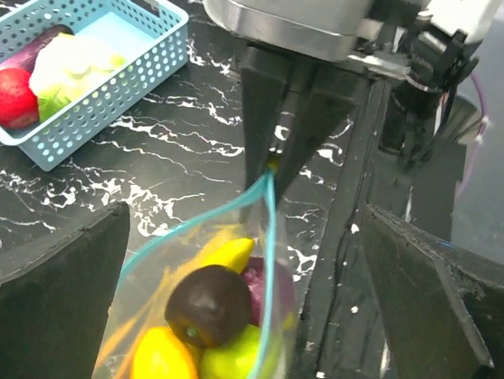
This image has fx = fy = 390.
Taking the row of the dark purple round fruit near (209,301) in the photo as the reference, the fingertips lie above it.
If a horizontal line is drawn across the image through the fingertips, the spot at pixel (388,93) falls above it.
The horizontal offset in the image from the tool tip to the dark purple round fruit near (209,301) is 2.6 centimetres left.
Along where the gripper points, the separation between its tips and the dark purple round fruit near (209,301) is 2.2 centimetres.
